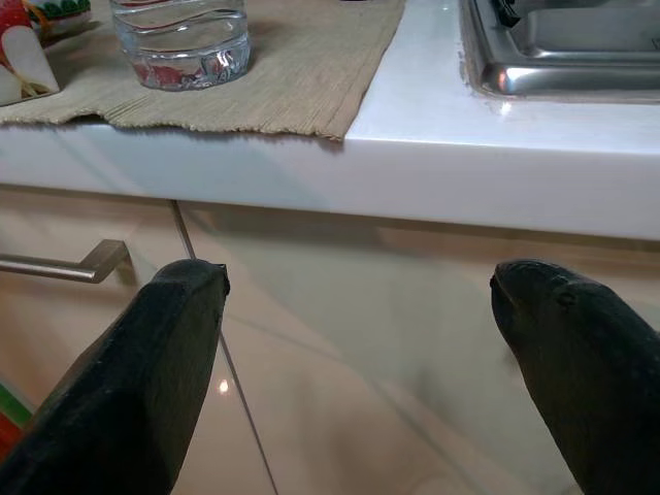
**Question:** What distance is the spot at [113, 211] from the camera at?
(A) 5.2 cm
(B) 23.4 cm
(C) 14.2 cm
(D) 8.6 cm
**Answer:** B

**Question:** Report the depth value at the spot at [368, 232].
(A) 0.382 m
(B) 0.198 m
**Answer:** B

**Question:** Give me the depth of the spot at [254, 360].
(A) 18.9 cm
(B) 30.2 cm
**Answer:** B

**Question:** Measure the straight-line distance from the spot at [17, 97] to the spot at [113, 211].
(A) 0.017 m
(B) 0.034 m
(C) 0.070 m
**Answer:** C

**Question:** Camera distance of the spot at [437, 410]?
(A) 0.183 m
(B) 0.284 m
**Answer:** B

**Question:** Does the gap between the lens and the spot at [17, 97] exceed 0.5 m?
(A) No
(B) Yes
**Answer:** A

